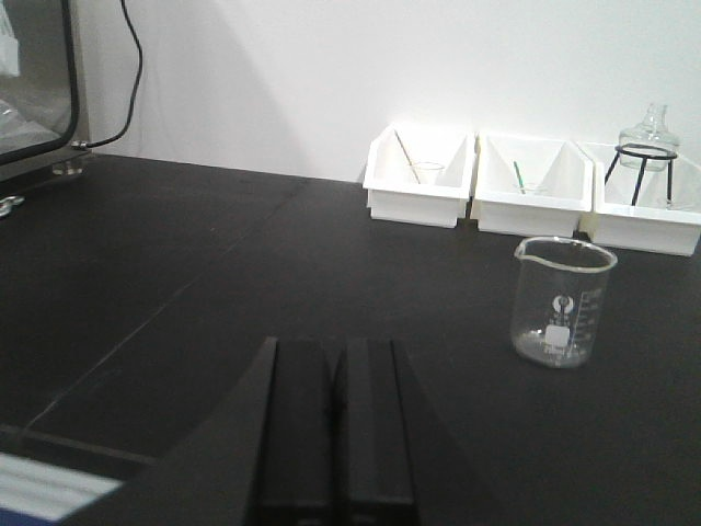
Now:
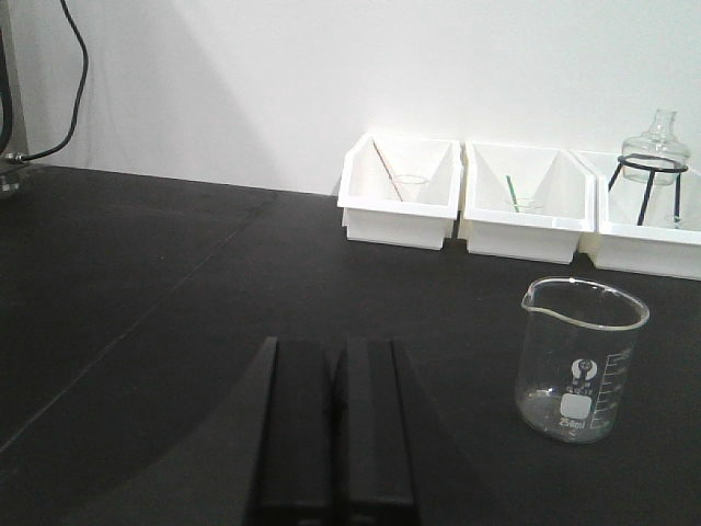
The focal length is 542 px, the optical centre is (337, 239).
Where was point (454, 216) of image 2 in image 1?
[466, 197]
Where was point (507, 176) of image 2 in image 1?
[514, 162]
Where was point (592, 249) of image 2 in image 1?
[590, 227]
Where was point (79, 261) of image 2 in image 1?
[144, 230]
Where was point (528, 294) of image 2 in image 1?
[520, 247]
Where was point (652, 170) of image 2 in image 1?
[644, 157]
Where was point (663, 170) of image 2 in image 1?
[655, 157]
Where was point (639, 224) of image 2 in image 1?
[632, 204]
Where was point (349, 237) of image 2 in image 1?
[373, 216]
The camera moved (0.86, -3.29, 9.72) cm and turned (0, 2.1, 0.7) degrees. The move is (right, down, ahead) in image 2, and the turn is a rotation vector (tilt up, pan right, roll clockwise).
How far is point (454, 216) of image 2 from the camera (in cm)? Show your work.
Match in image 1: (466, 197)
Lens distortion: small
Corrected for the turn = (466, 197) rotated by (0, -2.1, -0.7) degrees = (445, 196)
Parallax in y = 196 − 216 = -20 px
Pixels from centre = 196 − 239 = -43 px
Depth = (focal length × move down − pixels from centre × move ahead) ÷ parallax = (542 × (-3.29) − (-43) × 9.72) ÷ (-20) = (-1783.18 − (-417.96)) ÷ (-20) = -1365.22 ÷ (-20) = 68.3 cm
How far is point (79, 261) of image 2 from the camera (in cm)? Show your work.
Match in image 1: (144, 230)
Lens distortion: small
Corrected for the turn = (144, 230) rotated by (0, -2.1, -0.7) degrees = (121, 232)
Parallax in x = 121 − 79 = 42 px
Pixels from centre = 121 − 337 = -216 px
Depth = (focal length × move right − pixels from centre × move ahead) ÷ parallax = (542 × 0.86 − (-216) × 9.72) ÷ 42 = (466.12 − (-2099.52)) ÷ 42 = 2565.64 ÷ 42 = 61.1 cm
